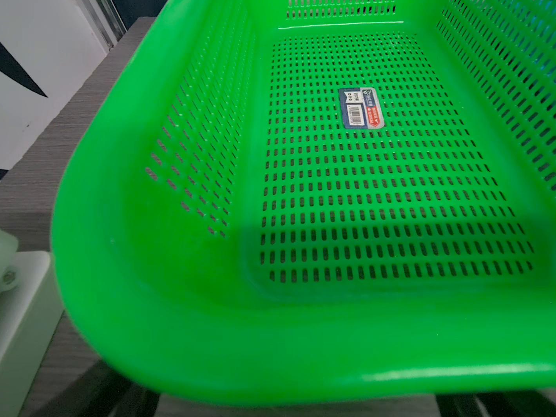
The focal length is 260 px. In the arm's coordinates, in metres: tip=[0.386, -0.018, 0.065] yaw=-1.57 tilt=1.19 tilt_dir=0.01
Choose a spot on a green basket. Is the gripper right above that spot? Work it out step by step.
Green basket: pixel (286, 259)
Spot straight below the gripper: (296, 352)
Error right in the picture ≈ -0.005 m
Error up in the picture ≈ 0.043 m
Picture right, in the arm's axes = (cos(yaw), sin(yaw)) = (cos(-1.57), sin(-1.57)) = (0.001, -1.000)
Picture up, in the arm's axes = (-sin(yaw), cos(yaw)) = (1.000, 0.001)
Move = error right × picture right + error up × picture up = -0.005 × (0.001, -1.000) + 0.043 × (1.000, 0.001) = (0.043, 0.005) m
Target = tip + move = (0.386, -0.018) + (0.043, 0.005) = (0.429, -0.013) m
Distance to move = √(0.043² + 0.005²) = 0.043 m
Lined up (within 0.02 m)? 0.043 ≥ 0.02, so no
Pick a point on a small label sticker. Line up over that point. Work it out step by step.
Small label sticker: pixel (362, 115)
Spot straight below the gripper: (296, 352)
Error right in the picture ≈ 0.059 m
Error up in the picture ≈ 0.163 m
Picture right, in the arm's axes = (cos(yaw), sin(yaw)) = (cos(-1.57), sin(-1.57)) = (0.001, -1.000)
Picture up, in the arm's axes = (-sin(yaw), cos(yaw)) = (1.000, 0.001)
Move = error right × picture right + error up × picture up = 0.059 × (0.001, -1.000) + 0.163 × (1.000, 0.001) = (0.163, -0.059) m
Target = tip + move = (0.386, -0.018) + (0.163, -0.059) = (0.549, -0.077) m
Distance to move = √(0.163² + (-0.059)²) = 0.173 m
Already lined up (within 0.02 m)? 0.173 ≥ 0.02, so no
